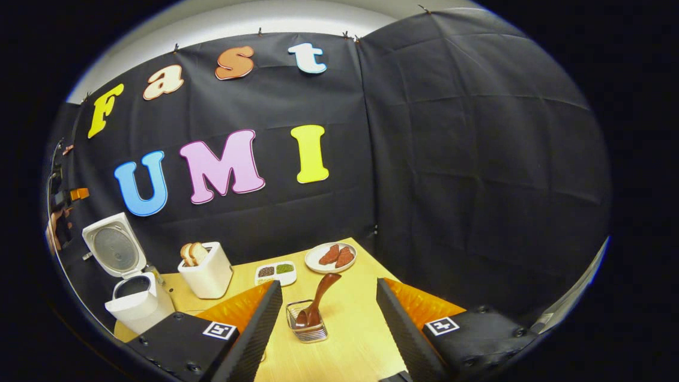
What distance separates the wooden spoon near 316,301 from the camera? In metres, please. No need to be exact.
Its depth is about 0.34 metres.
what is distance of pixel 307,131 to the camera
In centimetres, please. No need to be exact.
Roughly 88 centimetres.
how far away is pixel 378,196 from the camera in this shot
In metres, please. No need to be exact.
About 1.05 metres.
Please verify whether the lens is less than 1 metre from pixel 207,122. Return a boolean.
True
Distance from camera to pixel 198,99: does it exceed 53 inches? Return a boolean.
False
